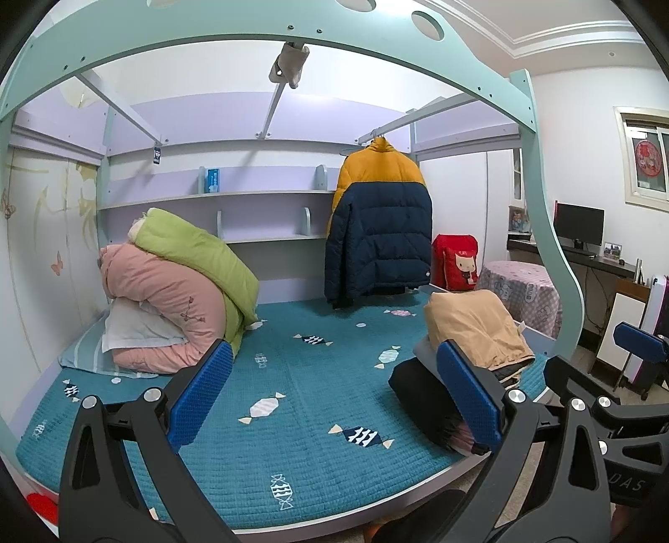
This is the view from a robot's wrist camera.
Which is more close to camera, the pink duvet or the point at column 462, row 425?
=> point at column 462, row 425
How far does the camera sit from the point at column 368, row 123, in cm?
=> 138.2
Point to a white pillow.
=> column 134, row 330
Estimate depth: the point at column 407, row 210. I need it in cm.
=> 122.5
